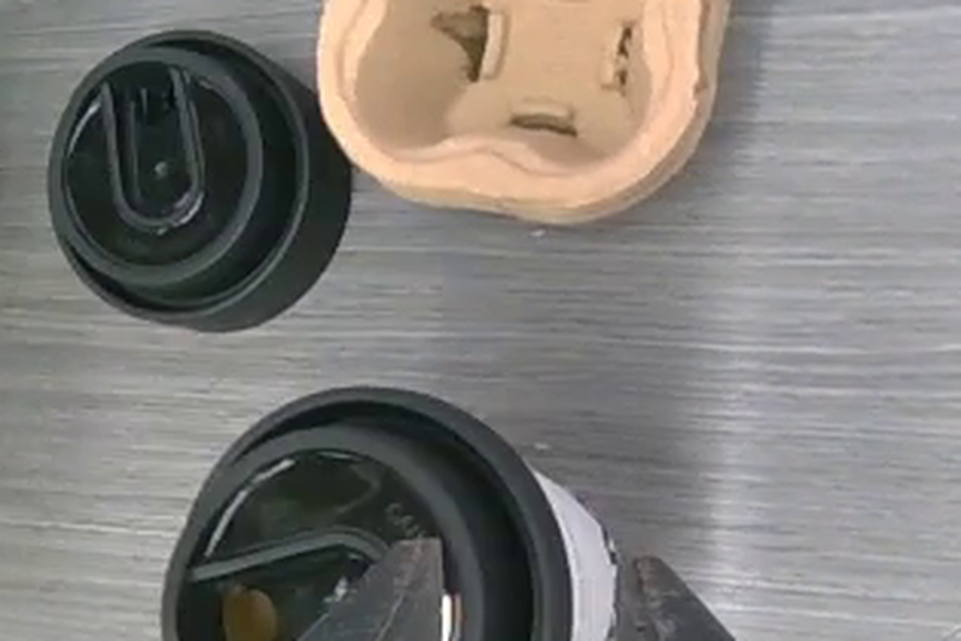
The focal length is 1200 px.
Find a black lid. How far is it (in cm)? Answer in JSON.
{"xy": [196, 184], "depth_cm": 34.7}
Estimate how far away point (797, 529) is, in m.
0.332
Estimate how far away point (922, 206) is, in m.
0.330
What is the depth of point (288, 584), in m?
0.239
